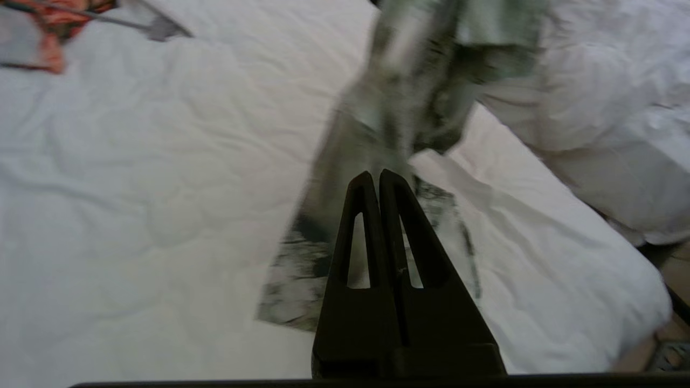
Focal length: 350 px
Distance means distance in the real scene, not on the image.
**Question:** Please give distance of pixel (x=635, y=106) from pixel (x=518, y=351).
**Answer:** 34.0 inches

**Question:** Is pixel (x=622, y=329) or is pixel (x=676, y=115) the farther one from the camera?
**Answer:** pixel (x=676, y=115)

**Question:** Determine whether pixel (x=635, y=106) or pixel (x=36, y=302) is closer to the camera.
**Answer:** pixel (x=36, y=302)

**Question:** Depth reading at pixel (x=28, y=237)?
**Answer:** 15.0 inches

